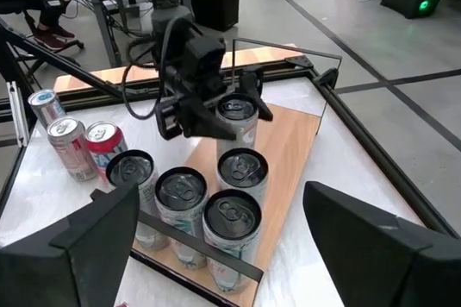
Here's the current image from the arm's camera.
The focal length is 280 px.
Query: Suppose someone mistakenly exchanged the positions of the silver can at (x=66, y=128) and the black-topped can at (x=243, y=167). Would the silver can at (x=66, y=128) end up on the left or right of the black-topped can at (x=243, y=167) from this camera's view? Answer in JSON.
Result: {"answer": "right"}
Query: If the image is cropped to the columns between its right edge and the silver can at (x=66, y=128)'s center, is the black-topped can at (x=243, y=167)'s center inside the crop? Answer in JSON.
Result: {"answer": "yes"}
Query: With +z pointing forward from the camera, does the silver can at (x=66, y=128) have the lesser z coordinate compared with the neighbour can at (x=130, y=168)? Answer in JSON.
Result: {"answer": "no"}
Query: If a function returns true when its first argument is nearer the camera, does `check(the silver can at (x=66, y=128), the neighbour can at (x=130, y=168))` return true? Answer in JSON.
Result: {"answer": "no"}
